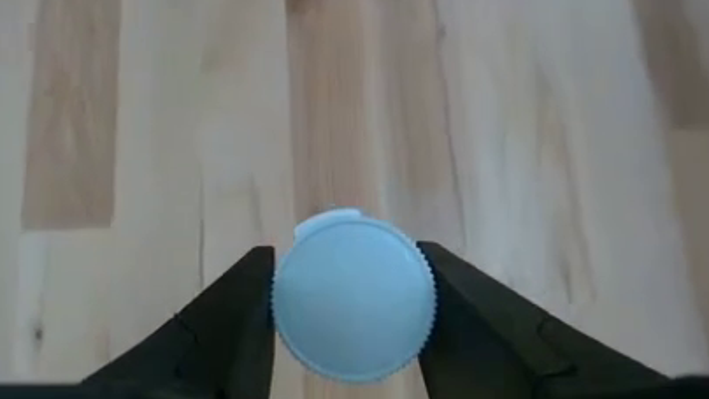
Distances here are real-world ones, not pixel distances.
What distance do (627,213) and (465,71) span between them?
3.89 inches

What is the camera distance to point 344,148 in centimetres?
27.5

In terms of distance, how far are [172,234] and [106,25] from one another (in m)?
0.118

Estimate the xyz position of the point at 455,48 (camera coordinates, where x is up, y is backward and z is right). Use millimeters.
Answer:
(76, -288, 49)

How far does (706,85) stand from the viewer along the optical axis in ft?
0.955

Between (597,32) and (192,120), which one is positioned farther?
(597,32)

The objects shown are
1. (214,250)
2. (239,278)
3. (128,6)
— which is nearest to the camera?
(239,278)

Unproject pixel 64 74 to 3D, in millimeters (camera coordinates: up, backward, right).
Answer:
(64, -275, -150)

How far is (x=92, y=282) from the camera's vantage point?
25.5 centimetres

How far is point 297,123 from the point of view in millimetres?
276

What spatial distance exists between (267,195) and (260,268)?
17.8 centimetres

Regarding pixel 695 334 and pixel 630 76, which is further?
pixel 630 76

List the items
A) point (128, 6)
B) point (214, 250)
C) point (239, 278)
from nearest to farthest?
1. point (239, 278)
2. point (214, 250)
3. point (128, 6)

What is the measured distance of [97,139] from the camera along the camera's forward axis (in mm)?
269

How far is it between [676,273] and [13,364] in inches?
11.88

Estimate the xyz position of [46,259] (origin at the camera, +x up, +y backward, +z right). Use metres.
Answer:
(-0.029, -0.256, -0.146)

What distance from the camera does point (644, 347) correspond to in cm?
26.4

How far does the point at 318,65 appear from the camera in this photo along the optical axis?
0.283m

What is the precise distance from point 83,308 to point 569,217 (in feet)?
0.748

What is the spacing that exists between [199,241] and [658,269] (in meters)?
0.208

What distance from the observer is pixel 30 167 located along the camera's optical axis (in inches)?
10.39

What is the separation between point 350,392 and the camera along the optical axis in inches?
9.95

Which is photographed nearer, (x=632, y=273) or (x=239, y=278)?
(x=239, y=278)
